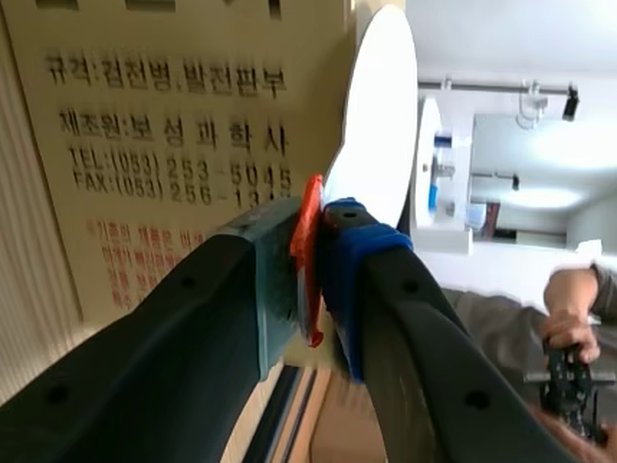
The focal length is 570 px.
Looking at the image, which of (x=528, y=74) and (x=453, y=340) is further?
(x=528, y=74)

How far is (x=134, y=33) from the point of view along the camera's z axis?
150 mm

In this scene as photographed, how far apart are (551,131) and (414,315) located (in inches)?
105.72

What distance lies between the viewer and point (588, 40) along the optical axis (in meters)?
2.078

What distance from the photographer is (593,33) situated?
2009mm

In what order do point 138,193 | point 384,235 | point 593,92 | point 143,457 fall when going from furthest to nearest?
point 593,92
point 138,193
point 384,235
point 143,457

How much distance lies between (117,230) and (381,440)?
487 mm

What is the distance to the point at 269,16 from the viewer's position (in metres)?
0.137

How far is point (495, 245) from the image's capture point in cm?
246.0

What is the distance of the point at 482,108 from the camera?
2.511 meters

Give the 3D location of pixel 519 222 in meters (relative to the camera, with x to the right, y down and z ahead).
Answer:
(1.042, -0.045, 2.685)

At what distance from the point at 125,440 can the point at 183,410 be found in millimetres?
12

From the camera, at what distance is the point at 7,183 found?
6.96 inches

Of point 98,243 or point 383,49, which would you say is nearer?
point 383,49

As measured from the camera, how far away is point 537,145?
2.579 m

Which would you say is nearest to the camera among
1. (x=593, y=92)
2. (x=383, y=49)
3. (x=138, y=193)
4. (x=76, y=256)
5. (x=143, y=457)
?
(x=143, y=457)

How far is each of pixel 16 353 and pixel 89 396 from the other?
0.145 metres

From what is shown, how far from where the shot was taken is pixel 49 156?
0.180 meters

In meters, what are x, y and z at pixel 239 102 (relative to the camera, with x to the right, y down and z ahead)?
(-0.018, -0.034, 0.151)

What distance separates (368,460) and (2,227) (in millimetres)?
506

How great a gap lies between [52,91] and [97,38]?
0.024m

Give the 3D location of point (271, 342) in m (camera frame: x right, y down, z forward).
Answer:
(-0.007, 0.020, 0.106)
